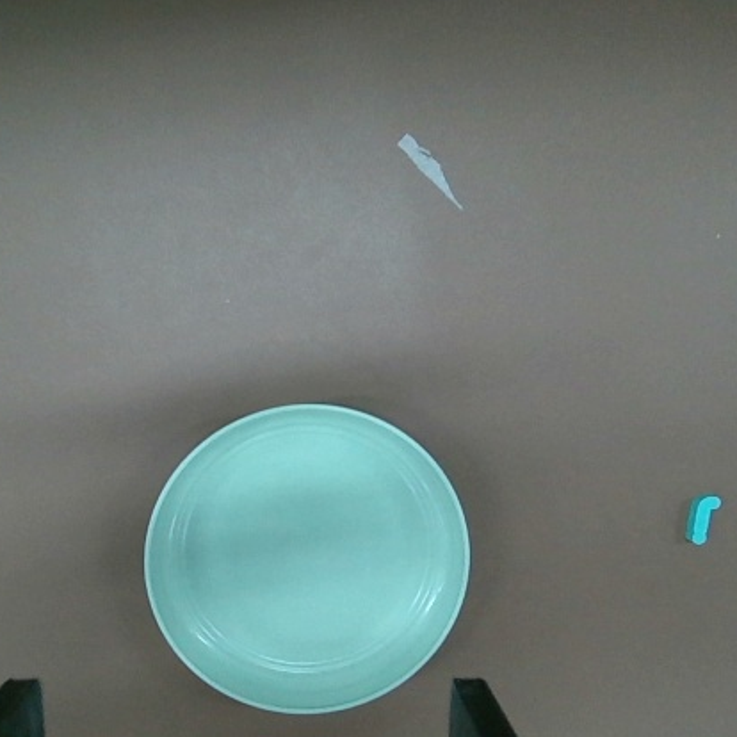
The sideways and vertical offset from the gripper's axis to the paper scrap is 8.0 cm right and 20.8 cm up.
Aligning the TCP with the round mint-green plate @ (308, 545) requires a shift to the right.
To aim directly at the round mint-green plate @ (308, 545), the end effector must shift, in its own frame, down.
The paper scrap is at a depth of 40.5 cm.
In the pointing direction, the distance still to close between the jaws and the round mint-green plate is 27.5 cm.
